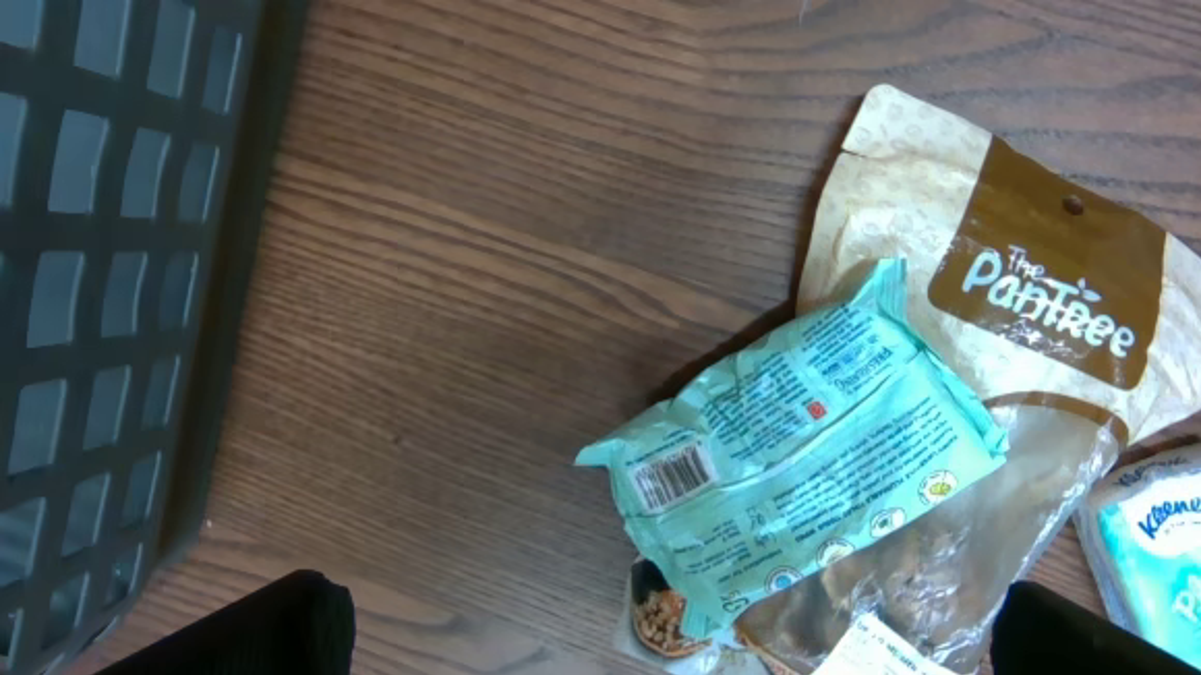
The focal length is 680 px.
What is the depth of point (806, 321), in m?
0.217
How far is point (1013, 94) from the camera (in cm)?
23.5
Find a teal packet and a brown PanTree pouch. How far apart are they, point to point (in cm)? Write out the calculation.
Teal packet: at (825, 433), depth ≈ 21.4 cm
Brown PanTree pouch: at (1073, 311), depth ≈ 20.6 cm
Gap across the image ≈ 8.4 cm
Depth gap = 21.4 - 20.6 = 0.8 cm
Distance = sqrt(gap across the image^2 + depth gap^2) = sqrt(8.4^2 + 0.8^2) = 8.4 cm
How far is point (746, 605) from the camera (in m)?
0.225
